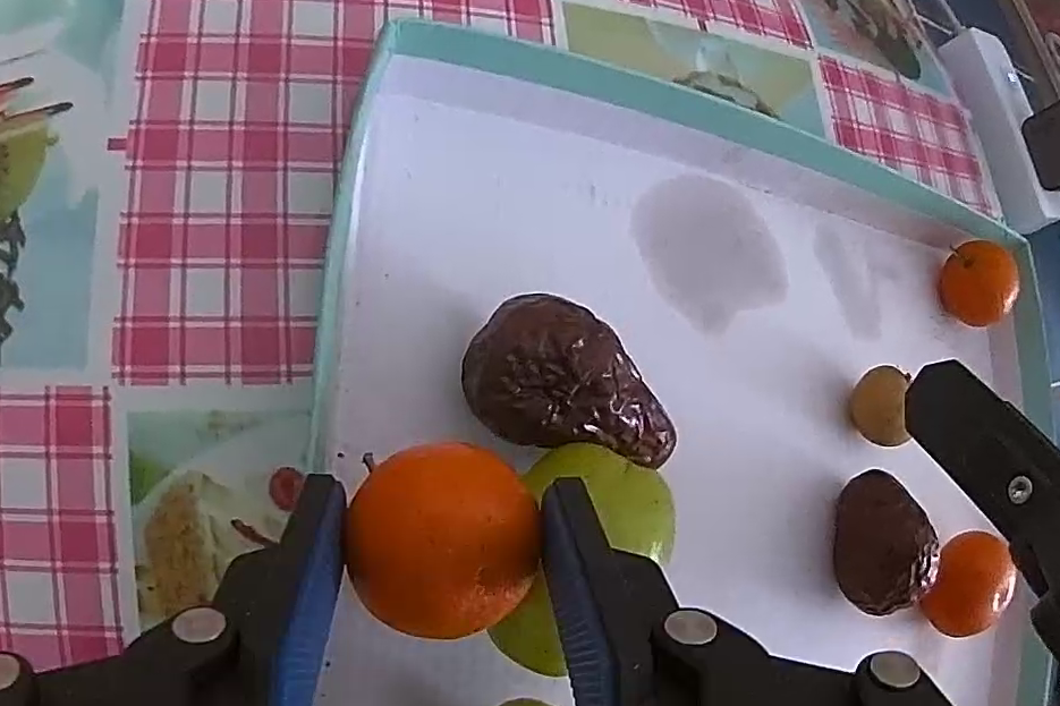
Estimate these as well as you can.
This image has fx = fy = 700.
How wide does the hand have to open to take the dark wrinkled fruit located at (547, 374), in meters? Best guess: 0.029 m.
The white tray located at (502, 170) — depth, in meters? Looks like 0.184 m.
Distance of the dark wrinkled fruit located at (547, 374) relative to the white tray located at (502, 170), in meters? ~0.065 m
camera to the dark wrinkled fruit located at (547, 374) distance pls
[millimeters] Its depth is about 143 mm.
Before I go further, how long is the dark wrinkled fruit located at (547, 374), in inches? 1.7 in or so.
